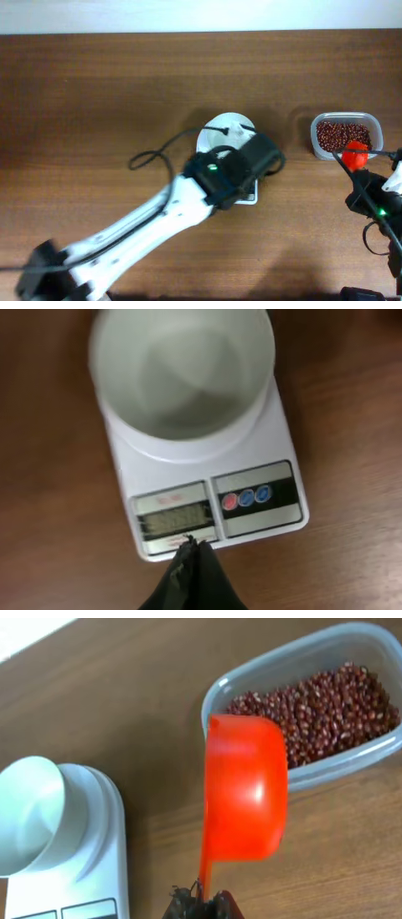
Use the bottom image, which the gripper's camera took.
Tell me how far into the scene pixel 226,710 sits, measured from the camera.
31.1 centimetres
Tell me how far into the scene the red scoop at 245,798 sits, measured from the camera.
9.2 centimetres
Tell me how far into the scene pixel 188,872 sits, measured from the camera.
32.6 centimetres
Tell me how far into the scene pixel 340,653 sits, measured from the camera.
28.5 centimetres
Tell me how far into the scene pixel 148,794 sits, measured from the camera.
38.1 centimetres
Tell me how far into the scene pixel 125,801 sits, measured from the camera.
39.1 centimetres
